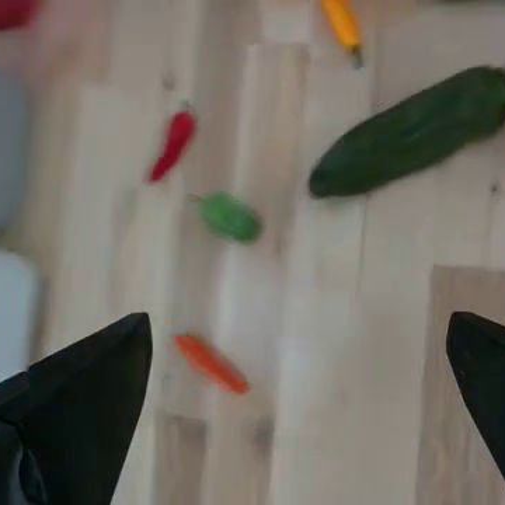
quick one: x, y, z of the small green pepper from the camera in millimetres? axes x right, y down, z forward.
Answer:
-17, -24, 288
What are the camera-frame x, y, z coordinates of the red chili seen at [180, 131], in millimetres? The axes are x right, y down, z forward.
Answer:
-54, -87, 314
